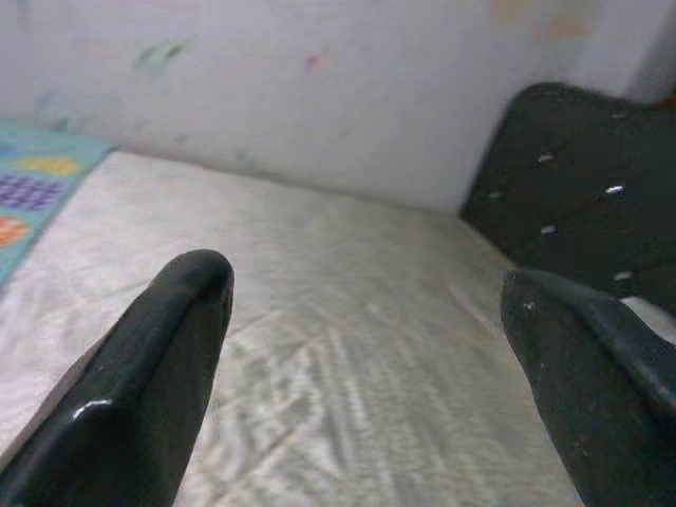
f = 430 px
Between point x=160, y=233 and point x=612, y=336, the lens is nearest to point x=612, y=336.
Between point x=176, y=266 and point x=45, y=161, the lens is nearest to point x=176, y=266.
Between point x=451, y=392 and point x=395, y=285, the lens is nearest to point x=451, y=392.
From the look of it, point x=520, y=289 is 9 centimeters from the camera.
Going straight from point x=45, y=161 to point x=176, y=266 covers 115 centimeters.
